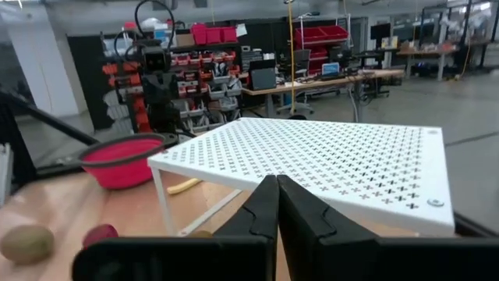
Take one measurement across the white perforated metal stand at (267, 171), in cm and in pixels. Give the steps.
Physical size ~ 31.9 cm
Edge pixels: (149, 165), (447, 181)
Size in pixels = sqrt((447 - 149)**2 + (181 - 165)**2) = 298 px
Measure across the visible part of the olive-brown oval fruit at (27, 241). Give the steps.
Physical size ~ 5.4 cm
Edge pixels: (27, 225), (27, 264)
Size in pixels = 264 - 225 = 39 px
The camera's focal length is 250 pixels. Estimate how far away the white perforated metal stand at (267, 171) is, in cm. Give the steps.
Distance from the camera = focal length * physical size / size in pixels = 250 * 31.9 / 298 = 26.8 cm
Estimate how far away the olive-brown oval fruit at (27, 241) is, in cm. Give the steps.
Distance from the camera = focal length * physical size / size in pixels = 250 * 5.4 / 39 = 34.6 cm
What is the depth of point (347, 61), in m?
3.074
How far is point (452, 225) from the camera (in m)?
0.160
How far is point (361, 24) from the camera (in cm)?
495.0
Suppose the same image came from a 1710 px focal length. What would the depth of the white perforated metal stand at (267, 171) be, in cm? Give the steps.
Distance from the camera = focal length * physical size / size in pixels = 1710 * 31.9 / 298 = 183.1 cm
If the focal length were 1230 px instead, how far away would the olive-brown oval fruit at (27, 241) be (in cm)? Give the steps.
Distance from the camera = focal length * physical size / size in pixels = 1230 * 5.4 / 39 = 170.3 cm
